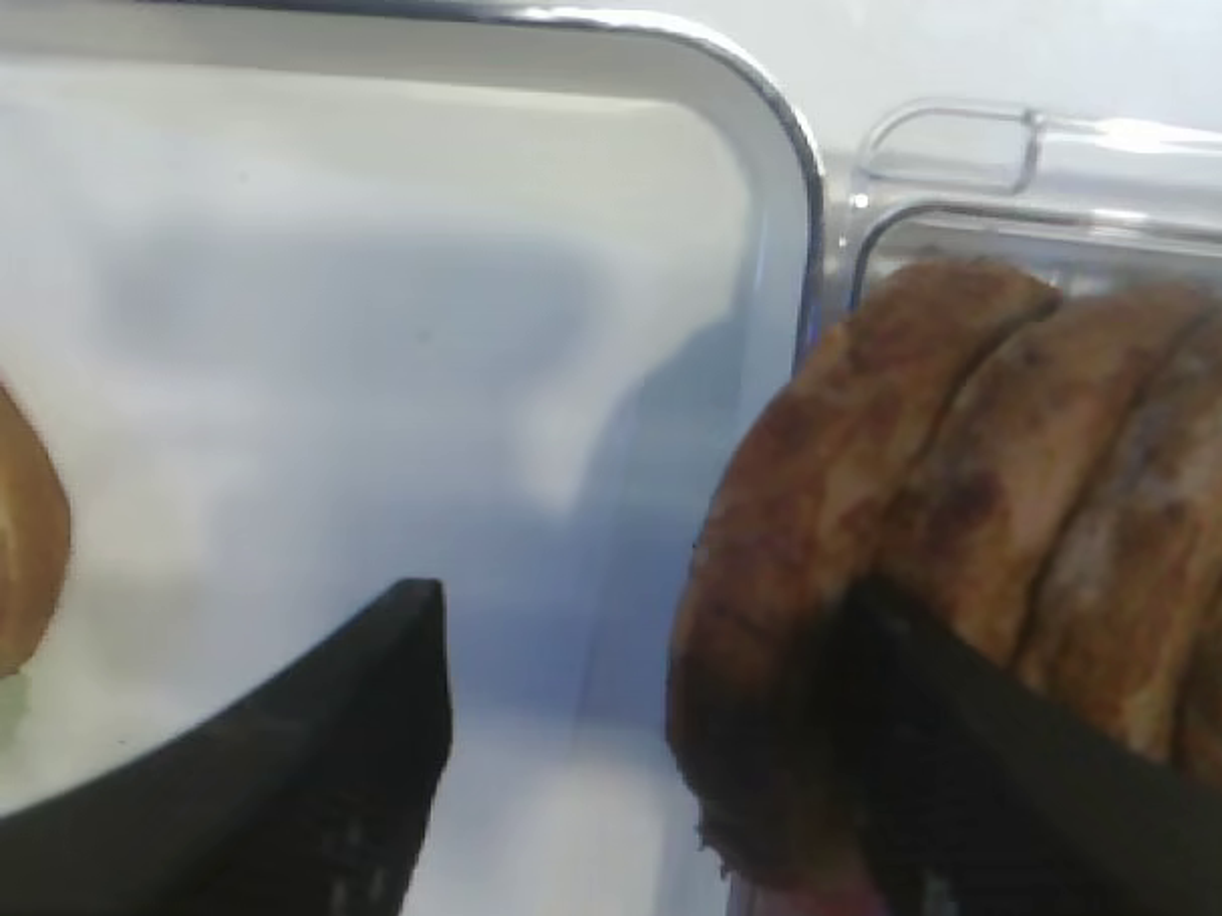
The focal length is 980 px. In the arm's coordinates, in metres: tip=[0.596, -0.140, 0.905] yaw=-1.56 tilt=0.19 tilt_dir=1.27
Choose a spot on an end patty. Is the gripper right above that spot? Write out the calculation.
End patty: pixel (798, 602)
Going straight down, the gripper lands at: (711, 472)
Gap right in the image ≈ 0.018 m
Gap up in the image ≈ 0.013 m (measured in the arm's xy plane; from this camera angle, the point appears below the landing spot)
Image right, in the arm's axes = (cos(yaw), sin(yaw)) = (cos(-1.56), sin(-1.56)) = (0.011, -1.000)
Image up, in the arm's axes = (-sin(yaw), cos(yaw)) = (1.000, 0.011)
Move = gap right × image right + gap up × image up = 0.018 × (0.011, -1.000) + 0.013 × (1.000, 0.011) = (0.013, -0.018) m
New position = tip + move = (0.596, -0.140) + (0.013, -0.018) = (0.609, -0.158) m
Length of the move = √(0.013² + (-0.018)²) = 0.022 m
Lined up (within 0.02 m)? 0.022 ≥ 0.02, so no
